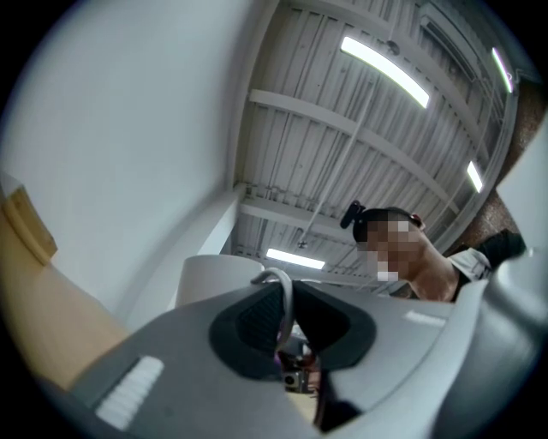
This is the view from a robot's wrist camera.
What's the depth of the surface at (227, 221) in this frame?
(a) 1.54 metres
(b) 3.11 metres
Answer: a
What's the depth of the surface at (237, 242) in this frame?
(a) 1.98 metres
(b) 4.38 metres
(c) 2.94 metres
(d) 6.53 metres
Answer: c
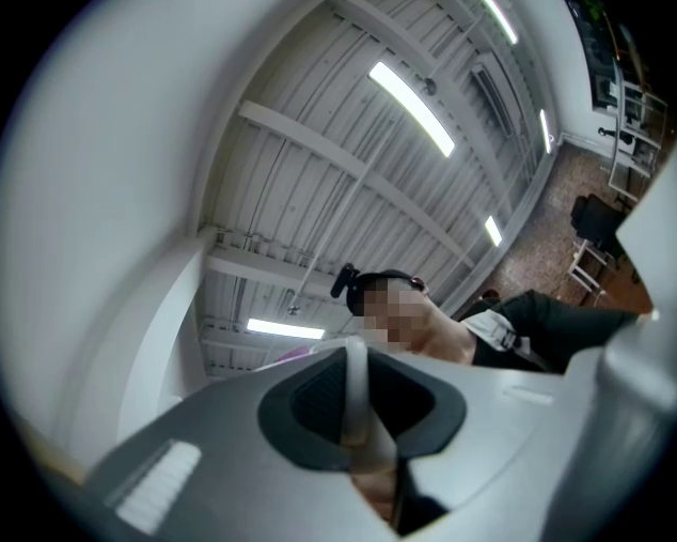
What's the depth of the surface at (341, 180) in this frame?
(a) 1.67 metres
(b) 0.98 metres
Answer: a
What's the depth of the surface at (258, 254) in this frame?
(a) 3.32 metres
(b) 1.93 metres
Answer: b
